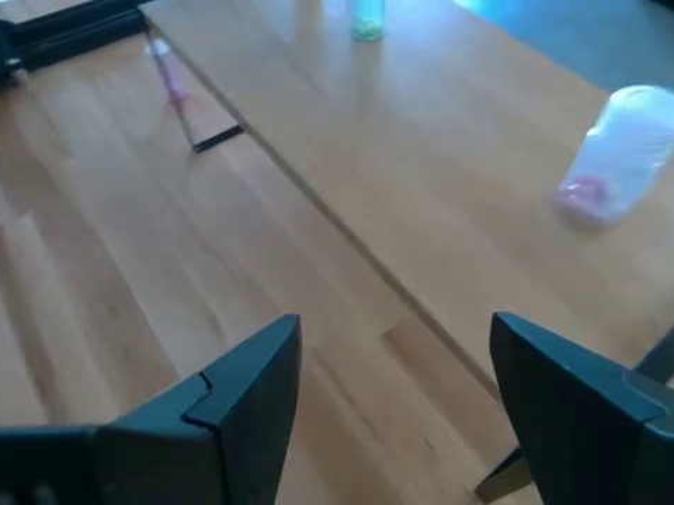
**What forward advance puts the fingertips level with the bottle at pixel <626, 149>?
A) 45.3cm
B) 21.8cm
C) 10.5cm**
C

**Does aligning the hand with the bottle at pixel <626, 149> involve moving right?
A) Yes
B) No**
A

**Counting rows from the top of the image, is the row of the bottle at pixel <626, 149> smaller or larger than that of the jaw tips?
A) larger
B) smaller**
B

